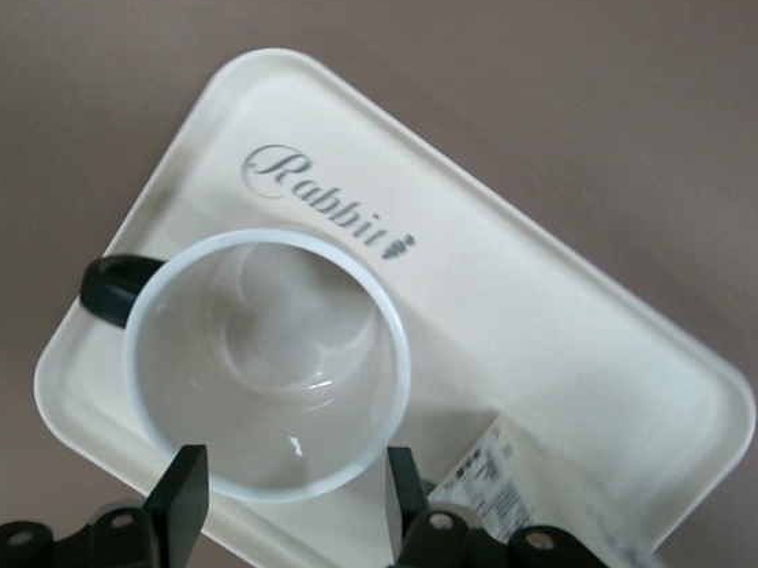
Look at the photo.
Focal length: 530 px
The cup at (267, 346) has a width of four inches.
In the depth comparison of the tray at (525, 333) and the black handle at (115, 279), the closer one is the black handle.
